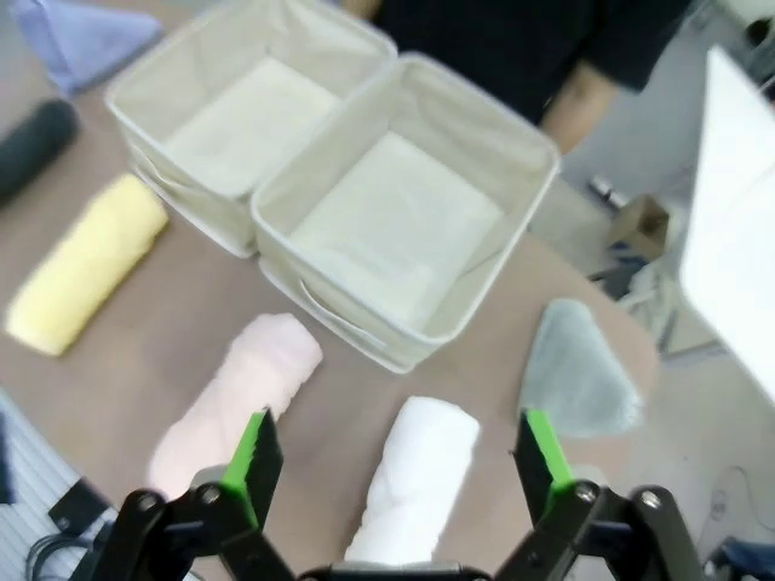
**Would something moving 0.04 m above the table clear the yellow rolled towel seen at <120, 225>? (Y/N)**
N

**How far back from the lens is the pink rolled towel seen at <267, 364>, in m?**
Close to 0.401 m.

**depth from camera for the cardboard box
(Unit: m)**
About 1.679 m.

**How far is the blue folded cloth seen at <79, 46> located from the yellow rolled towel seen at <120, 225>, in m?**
About 0.333 m apart.

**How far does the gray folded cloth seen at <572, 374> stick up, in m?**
It stands 0.191 m high.

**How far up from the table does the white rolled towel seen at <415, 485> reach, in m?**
Its top is 0.078 m up.

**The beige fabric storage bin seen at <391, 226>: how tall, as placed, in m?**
I'd say 0.145 m.

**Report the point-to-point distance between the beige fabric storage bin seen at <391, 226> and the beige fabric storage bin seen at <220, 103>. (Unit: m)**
I'd say 0.300 m.

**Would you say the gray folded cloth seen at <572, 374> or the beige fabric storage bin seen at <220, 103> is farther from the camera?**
Probably the beige fabric storage bin.

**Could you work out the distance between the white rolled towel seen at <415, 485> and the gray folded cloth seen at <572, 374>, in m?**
roughly 0.196 m

